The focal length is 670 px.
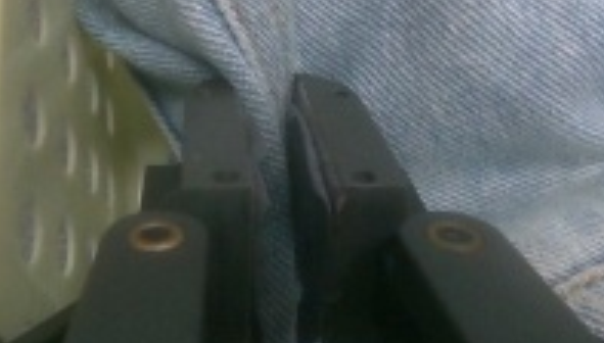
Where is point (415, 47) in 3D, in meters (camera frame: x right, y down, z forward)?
(0.015, -0.017, 0.090)

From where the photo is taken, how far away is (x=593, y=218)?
0.091 m

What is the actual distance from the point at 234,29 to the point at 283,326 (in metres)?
0.039

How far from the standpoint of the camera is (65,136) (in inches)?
3.52

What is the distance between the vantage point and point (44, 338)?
0.061 metres

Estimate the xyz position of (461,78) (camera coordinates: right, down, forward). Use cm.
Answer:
(2.1, -1.3, 9.0)

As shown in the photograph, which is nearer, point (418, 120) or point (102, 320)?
point (102, 320)

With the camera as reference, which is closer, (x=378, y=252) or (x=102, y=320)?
(x=102, y=320)

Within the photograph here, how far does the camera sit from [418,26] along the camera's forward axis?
90mm

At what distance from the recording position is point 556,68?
0.091 meters

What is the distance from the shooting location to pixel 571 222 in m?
0.091

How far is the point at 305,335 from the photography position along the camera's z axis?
88mm

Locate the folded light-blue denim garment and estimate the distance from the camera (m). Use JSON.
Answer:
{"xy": [547, 13], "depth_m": 0.090}

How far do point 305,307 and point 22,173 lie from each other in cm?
3.9

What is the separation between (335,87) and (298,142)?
0.011m

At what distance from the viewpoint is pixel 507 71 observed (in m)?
0.090

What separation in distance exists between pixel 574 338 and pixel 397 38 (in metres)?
0.044
